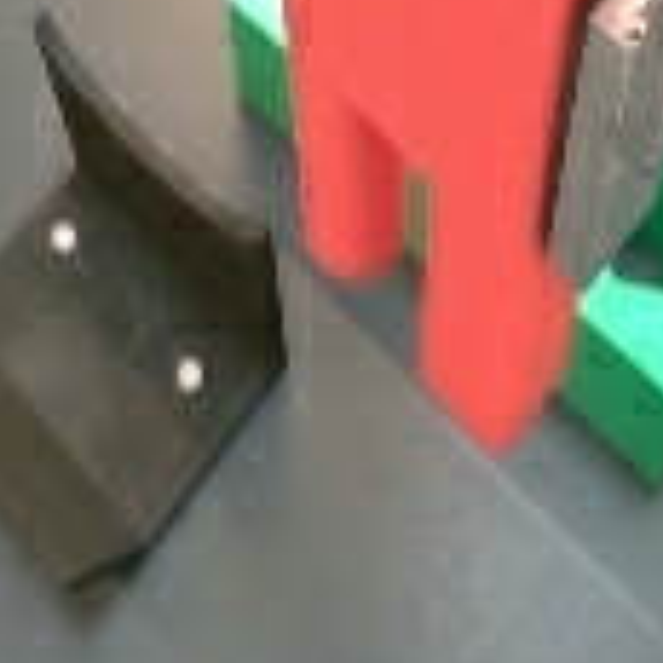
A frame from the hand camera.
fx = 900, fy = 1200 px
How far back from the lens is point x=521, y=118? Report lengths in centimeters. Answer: 12.1 cm
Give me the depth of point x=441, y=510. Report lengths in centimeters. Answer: 34.5 cm
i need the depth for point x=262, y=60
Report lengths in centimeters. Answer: 38.9 cm
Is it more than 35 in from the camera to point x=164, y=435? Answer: Nope
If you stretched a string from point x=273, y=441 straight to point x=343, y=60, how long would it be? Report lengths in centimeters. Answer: 21.9 cm
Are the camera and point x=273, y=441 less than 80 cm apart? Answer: Yep
